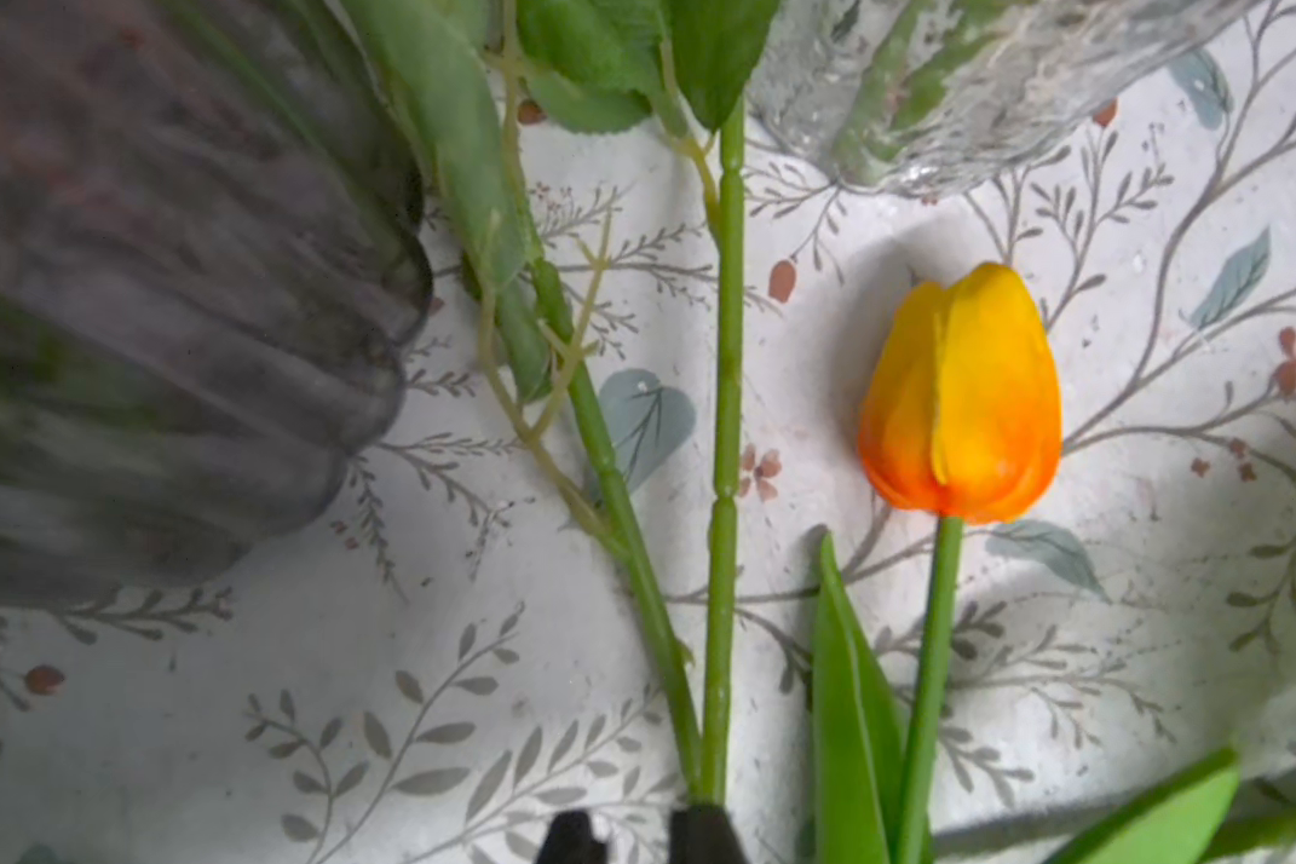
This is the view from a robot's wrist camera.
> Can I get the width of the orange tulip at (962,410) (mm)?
Width-wise, the orange tulip at (962,410) comes in at 32 mm.
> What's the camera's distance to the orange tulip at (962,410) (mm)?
The orange tulip at (962,410) has a depth from the camera of 139 mm.
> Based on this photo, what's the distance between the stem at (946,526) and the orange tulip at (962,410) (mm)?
A straight line from the stem at (946,526) to the orange tulip at (962,410) would be 22 mm long.
